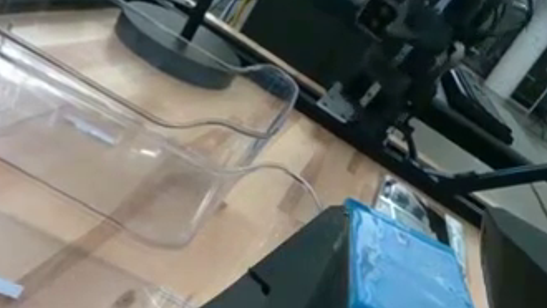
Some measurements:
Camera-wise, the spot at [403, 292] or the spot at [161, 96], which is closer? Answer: That's the spot at [403, 292].
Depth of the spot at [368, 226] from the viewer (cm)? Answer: About 49 cm.
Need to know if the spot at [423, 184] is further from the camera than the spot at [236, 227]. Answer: yes
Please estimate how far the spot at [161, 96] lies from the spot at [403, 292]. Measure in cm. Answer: About 30 cm, straight-line.
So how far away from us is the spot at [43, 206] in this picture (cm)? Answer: 35 cm.
